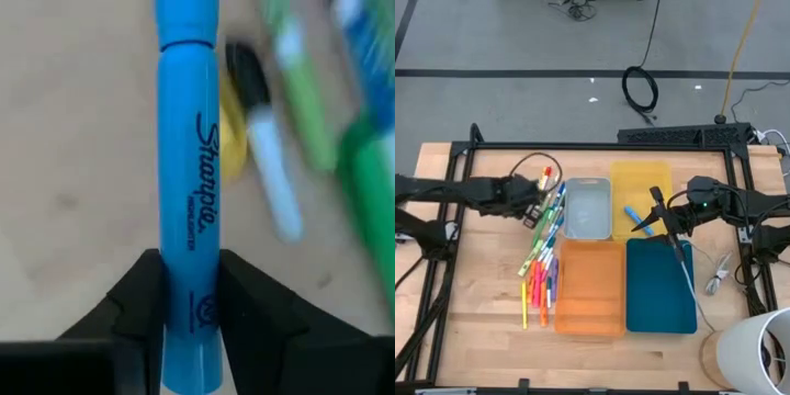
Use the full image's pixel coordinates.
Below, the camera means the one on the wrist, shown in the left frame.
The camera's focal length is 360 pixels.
**Checking: how far is the blue marker seen at (x=189, y=165) from my camera right now?**
about 8.7 cm

**Check the photo: how much farther is the point at (x=288, y=59) than the point at (x=236, y=342)?**
about 6.3 cm

**Camera distance of the point at (x=217, y=306)?**
about 9.4 cm

**How far away does the point at (x=233, y=346) sit from the point where this was shot?**
about 8.5 cm

**Give me the depth of the point at (x=196, y=98).**
about 8.6 cm

**Give me the direct distance from the point at (x=236, y=342) to the blue marker seen at (x=189, y=165).**
about 4.3 cm

